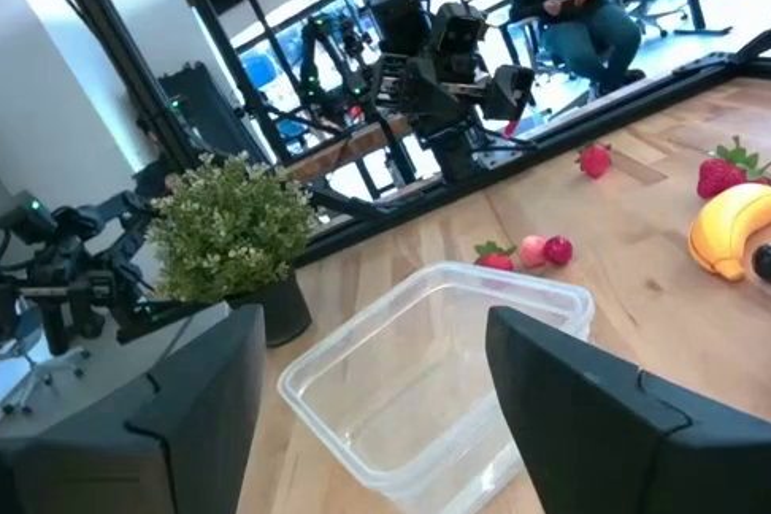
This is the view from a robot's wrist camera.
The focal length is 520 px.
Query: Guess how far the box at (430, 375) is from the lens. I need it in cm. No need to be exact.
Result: 41 cm
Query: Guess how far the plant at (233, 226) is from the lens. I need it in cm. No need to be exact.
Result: 50 cm
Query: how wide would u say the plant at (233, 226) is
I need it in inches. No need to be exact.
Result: 6 in
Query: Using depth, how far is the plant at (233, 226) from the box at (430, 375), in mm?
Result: 232 mm
